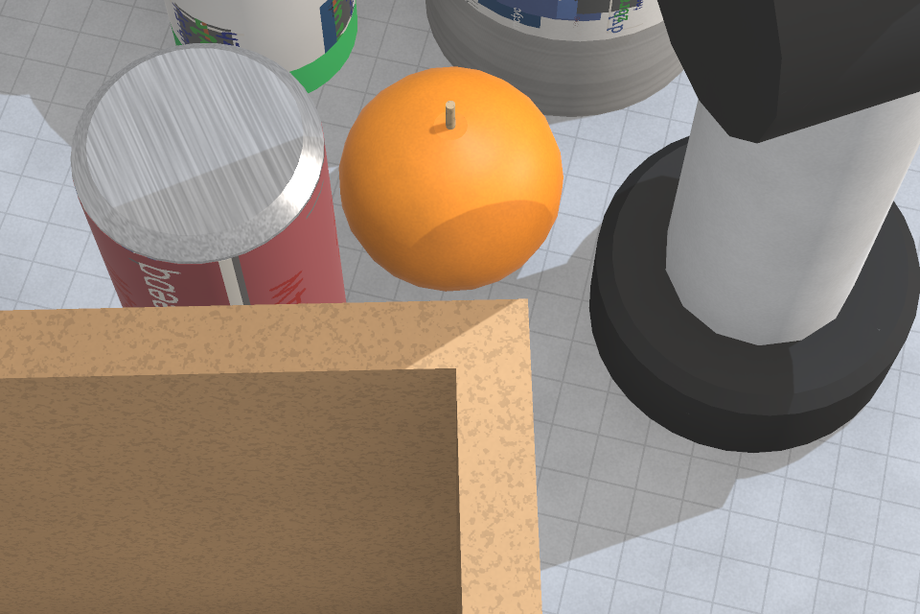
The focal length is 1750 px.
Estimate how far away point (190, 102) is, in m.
0.366
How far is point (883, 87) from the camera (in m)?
0.322
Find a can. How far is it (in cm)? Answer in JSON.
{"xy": [208, 182], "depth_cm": 35.8}
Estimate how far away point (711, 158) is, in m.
0.394
